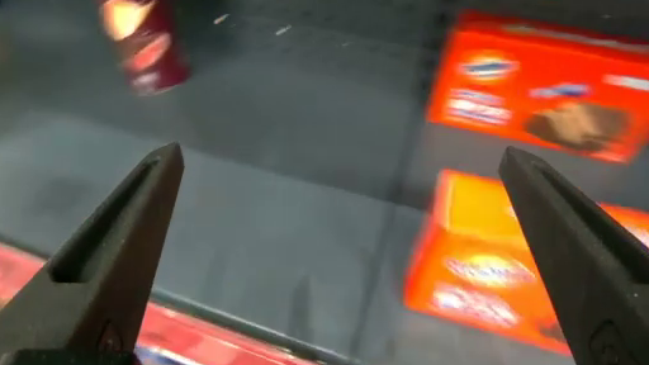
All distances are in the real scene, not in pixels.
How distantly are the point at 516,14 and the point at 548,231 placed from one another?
0.323 metres

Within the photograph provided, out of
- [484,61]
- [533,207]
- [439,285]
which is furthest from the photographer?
[484,61]

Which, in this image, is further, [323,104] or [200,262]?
[323,104]

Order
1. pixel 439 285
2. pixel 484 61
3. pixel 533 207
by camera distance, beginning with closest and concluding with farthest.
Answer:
pixel 533 207 → pixel 439 285 → pixel 484 61

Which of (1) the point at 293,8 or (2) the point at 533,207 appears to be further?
(1) the point at 293,8

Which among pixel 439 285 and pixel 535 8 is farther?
pixel 535 8

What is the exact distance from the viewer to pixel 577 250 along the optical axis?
88 mm

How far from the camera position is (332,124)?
15.66 inches

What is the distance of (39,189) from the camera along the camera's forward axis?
0.342m

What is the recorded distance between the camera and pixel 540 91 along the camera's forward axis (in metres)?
0.352

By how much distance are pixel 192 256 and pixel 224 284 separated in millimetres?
35

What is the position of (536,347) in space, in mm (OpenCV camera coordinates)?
(138, 108, 274)

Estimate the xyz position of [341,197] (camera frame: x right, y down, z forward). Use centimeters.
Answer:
(1.4, 1.2, 34.7)

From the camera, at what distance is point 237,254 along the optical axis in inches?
12.33

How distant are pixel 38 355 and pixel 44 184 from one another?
0.348 meters

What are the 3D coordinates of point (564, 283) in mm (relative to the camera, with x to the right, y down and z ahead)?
(53, 22, 93)

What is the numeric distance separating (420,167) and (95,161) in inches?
11.36

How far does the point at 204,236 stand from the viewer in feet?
1.055

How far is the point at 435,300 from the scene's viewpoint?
0.270 metres

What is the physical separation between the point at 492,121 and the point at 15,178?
0.428m

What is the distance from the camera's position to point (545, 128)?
37.5cm

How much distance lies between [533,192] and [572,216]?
0.53 inches

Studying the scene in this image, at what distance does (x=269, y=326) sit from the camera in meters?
0.281
